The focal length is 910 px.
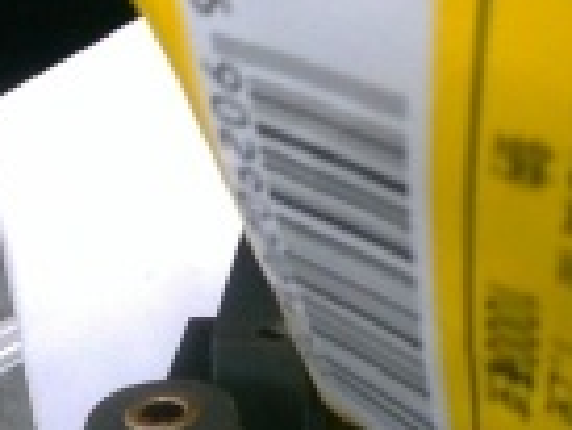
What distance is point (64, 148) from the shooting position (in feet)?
1.194

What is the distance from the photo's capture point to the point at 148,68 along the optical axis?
1.237ft

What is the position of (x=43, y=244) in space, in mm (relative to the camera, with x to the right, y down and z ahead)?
(-85, 10, 331)

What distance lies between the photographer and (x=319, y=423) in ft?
0.288

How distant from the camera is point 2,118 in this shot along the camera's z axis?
1.301 feet

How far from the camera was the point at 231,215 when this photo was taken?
0.992 feet

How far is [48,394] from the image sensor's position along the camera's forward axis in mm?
284

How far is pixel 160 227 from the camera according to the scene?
0.312m

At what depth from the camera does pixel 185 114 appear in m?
0.348

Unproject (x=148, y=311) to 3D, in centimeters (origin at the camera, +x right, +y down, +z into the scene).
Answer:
(-4.2, 3.0, 28.9)

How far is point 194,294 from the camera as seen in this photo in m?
0.285
